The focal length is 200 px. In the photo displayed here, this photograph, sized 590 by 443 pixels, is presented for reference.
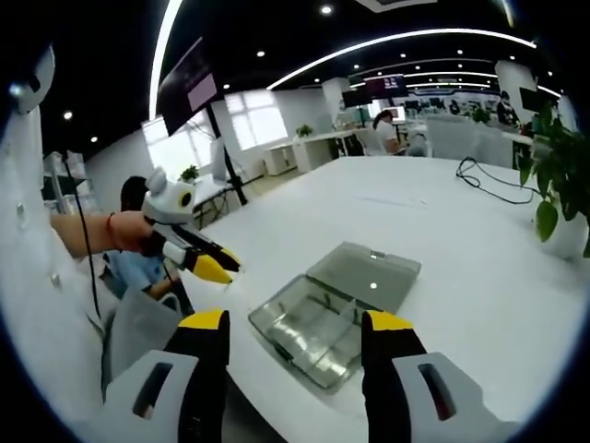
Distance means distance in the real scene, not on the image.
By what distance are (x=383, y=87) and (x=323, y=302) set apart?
289.8 cm

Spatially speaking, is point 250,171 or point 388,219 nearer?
point 388,219

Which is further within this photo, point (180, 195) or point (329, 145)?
point (329, 145)

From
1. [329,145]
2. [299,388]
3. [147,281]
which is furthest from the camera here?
[329,145]

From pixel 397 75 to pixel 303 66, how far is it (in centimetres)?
313.8

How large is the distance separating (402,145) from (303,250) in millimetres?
2153

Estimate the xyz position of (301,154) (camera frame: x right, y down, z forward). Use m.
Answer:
(0.140, -1.545, 4.042)

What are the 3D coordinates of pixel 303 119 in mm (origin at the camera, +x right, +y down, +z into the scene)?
(266, -3410, 5607)

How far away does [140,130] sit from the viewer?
3.249 meters

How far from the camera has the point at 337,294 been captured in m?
0.266

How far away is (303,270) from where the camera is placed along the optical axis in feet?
1.281

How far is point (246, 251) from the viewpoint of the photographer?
20.69 inches

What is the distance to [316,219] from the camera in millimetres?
576

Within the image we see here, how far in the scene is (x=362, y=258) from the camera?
1.101ft

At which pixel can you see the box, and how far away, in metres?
(374, 267), 0.309 metres

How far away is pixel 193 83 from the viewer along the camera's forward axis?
0.650 m

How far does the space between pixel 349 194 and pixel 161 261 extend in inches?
41.89

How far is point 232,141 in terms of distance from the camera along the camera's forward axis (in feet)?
15.113
